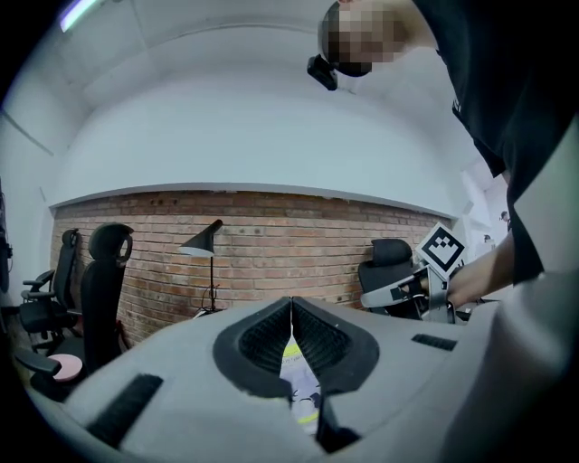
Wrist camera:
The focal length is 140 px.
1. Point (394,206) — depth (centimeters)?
93.5 centimeters.
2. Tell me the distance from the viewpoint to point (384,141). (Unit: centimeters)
98.7 centimeters.
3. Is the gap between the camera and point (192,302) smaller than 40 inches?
Yes.
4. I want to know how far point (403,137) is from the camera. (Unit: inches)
43.5 inches.
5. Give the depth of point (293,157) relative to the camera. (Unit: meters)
0.741 meters.
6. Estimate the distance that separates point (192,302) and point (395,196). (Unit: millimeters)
1510 millimeters.
